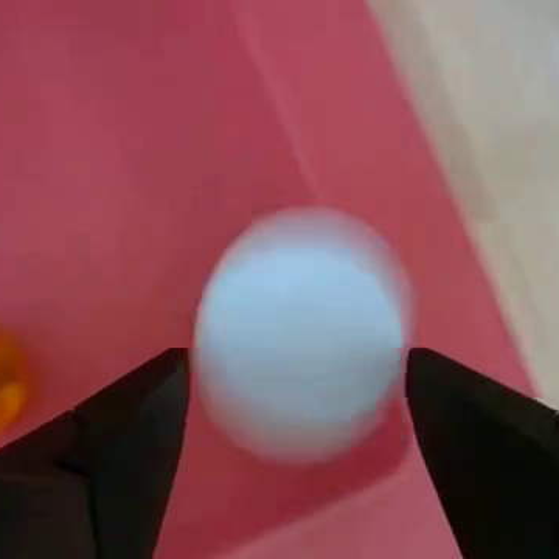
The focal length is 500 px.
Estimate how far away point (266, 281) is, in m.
0.103
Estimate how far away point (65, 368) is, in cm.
16.7
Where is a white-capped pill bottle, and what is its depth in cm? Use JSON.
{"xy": [297, 336], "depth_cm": 10.3}
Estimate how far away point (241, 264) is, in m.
0.104
